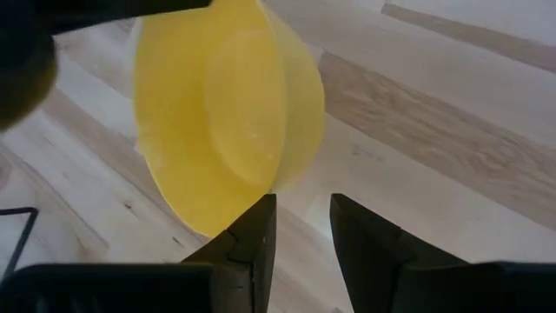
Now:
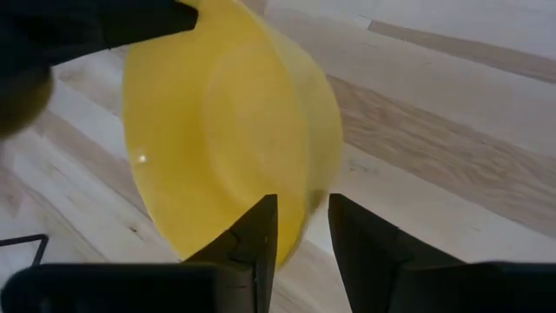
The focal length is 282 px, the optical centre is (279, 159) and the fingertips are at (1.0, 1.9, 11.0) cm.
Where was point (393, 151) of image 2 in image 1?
[398, 137]
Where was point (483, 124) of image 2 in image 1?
[492, 114]
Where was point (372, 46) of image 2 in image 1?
[383, 30]
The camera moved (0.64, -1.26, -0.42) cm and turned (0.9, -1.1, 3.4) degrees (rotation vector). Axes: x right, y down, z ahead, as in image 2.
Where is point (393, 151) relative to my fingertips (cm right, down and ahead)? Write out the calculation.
Match in image 1: (398, 137)
Lens distortion: small
Corrected for the turn = (398, 137) rotated by (-0.9, 1.1, -3.4) degrees = (403, 134)
Disparity in y = 134 - 151 = -17 px
Pixels from centre = 134 - 159 = -25 px
Depth = (focal length · move down - pixels from centre · move ahead) / disparity = (282 · (-1.26) - (-25) · (-0.42)) / (-17) = (-355.32 - 10.5) / (-17) = -365.82 / (-17) = 21.5 cm
Right of the camera = (x - centre x) · depth / focal length = (393 - 279) · 21.5 / 282 = 8.7 cm
Down from the camera = (y - centre y) · depth / focal length = (151 - 159) · 21.5 / 282 = -0.6 cm
Offset = (right, down, depth) - fingertips = (8.7, -0.6, 21.5) - (1.0, 1.9, 11.0) = (7.7, -2.5, 10.5) cm
Would the fingertips close on that exact spot? no
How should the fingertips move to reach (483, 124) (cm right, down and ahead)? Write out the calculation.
Match in image 1: (492, 114)
Lens distortion: small
Corrected for the turn = (492, 114) rotated by (-0.9, 1.1, -3.4) degrees = (497, 105)
Disparity in y = 105 - 124 = -19 px
Pixels from centre = 105 - 159 = -54 px
Depth = (focal length · move down - pixels from centre · move ahead) / disparity = (282 · (-1.26) - (-54) · (-0.42)) / (-19) = (-355.32 - 22.68) / (-19) = -378 / (-19) = 19.9 cm
Right of the camera = (x - centre x) · depth / focal length = (483 - 279) · 19.9 / 282 = 14.4 cm
Down from the camera = (y - centre y) · depth / focal length = (124 - 159) · 19.9 / 282 = -2.5 cm
Offset = (right, down, depth) - fingertips = (14.4, -2.5, 19.9) - (1.0, 1.9, 11.0) = (13.4, -4.4, 8.9) cm
Would the fingertips close on that exact spot? no
